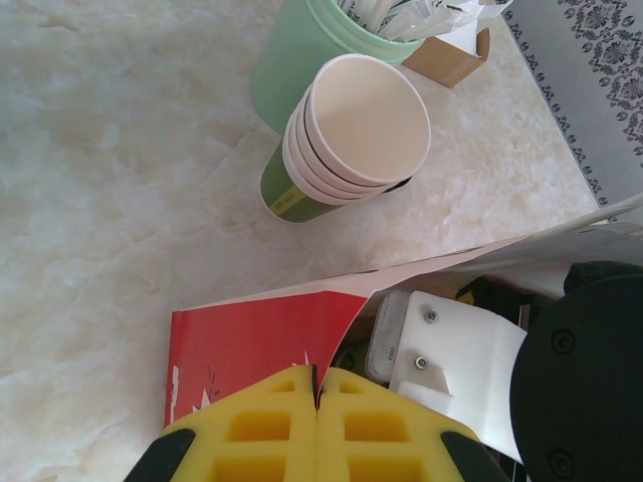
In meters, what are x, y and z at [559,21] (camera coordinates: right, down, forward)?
(0.387, -0.353, 0.619)

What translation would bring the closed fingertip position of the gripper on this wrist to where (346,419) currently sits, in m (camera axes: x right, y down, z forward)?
(0.005, -0.003, -0.024)

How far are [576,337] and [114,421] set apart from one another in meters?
0.307

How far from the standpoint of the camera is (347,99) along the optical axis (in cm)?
27.5

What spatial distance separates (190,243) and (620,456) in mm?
313

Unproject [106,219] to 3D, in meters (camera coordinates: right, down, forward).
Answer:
(-0.167, -0.020, 0.316)

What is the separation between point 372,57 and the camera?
25.7cm

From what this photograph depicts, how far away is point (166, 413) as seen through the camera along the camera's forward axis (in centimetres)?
29.4

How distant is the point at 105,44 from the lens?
345 mm

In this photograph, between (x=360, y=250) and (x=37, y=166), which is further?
(x=360, y=250)

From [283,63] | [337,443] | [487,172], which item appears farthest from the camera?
[487,172]

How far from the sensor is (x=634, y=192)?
0.629m

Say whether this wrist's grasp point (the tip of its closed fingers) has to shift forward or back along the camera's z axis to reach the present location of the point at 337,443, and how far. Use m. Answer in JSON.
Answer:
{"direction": "back", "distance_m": 0.033}

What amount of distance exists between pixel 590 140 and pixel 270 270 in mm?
608

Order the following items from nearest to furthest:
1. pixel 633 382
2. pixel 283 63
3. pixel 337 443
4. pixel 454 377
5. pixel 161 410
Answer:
pixel 337 443 → pixel 633 382 → pixel 454 377 → pixel 161 410 → pixel 283 63

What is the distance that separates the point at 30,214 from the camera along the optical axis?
0.295 m

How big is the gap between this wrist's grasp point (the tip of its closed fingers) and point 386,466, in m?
0.036

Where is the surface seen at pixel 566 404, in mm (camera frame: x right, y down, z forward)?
(60, 38, 93)

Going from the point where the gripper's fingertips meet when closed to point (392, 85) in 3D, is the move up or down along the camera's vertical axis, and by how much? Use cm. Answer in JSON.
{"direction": "up", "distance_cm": 14.2}

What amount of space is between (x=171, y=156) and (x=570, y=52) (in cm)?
64.3

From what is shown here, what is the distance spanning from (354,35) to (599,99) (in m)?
0.557

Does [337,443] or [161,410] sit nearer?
[337,443]

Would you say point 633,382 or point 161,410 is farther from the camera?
point 161,410

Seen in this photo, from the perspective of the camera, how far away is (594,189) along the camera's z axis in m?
0.676

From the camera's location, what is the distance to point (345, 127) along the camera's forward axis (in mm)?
291

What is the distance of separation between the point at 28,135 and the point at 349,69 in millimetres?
253

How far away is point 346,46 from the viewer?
275mm
